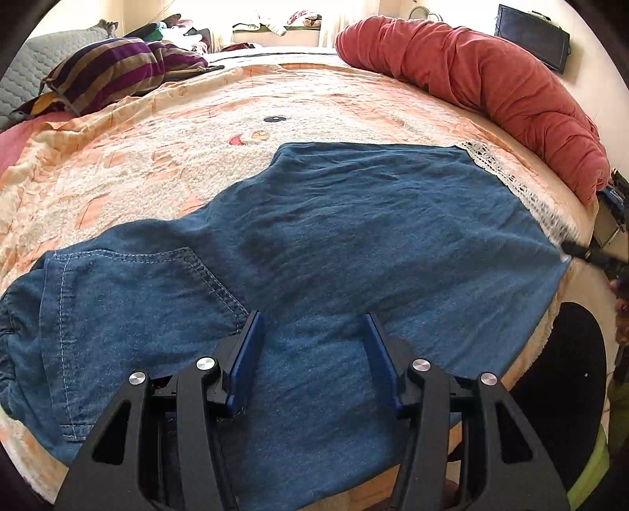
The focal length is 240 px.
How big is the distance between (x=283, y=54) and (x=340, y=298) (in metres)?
1.292

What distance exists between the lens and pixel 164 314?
0.344ft

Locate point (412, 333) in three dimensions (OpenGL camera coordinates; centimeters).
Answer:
(5.1, -3.8, -11.1)

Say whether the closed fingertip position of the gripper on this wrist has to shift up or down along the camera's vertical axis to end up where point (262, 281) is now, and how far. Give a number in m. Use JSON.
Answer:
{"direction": "up", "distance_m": 0.023}

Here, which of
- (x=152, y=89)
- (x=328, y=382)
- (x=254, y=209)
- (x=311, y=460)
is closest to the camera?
(x=311, y=460)

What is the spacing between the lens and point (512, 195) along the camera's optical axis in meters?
0.192

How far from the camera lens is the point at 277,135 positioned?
0.256 metres

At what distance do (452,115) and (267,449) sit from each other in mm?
633

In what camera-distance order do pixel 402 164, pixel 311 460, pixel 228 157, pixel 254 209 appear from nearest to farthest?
pixel 311 460 → pixel 254 209 → pixel 402 164 → pixel 228 157

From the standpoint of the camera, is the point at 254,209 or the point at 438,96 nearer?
the point at 254,209

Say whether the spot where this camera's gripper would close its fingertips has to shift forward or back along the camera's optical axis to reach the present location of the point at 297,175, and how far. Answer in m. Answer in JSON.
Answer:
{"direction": "forward", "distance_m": 0.043}

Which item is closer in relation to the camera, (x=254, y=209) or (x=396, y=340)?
(x=396, y=340)

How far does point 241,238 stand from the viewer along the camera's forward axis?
5.30 inches

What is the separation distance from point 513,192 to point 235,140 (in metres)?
0.332

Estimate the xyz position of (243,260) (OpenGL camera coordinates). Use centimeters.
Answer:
(-3.8, -0.1, -12.8)

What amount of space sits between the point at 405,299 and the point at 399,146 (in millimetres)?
184

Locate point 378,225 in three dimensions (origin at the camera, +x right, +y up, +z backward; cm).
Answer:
(4.3, 2.2, -15.1)

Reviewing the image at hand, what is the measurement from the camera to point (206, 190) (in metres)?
0.190

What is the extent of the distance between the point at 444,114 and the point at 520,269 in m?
0.449

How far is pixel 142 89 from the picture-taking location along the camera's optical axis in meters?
0.422

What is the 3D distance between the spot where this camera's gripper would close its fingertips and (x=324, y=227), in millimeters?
56

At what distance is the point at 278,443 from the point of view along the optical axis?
7.7 cm

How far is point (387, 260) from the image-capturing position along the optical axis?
13.4 centimetres

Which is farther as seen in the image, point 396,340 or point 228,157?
point 228,157

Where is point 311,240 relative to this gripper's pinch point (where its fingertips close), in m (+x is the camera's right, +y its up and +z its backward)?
(-0.001, 0.045, -0.007)

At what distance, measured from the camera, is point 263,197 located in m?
0.155

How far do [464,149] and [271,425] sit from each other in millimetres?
335
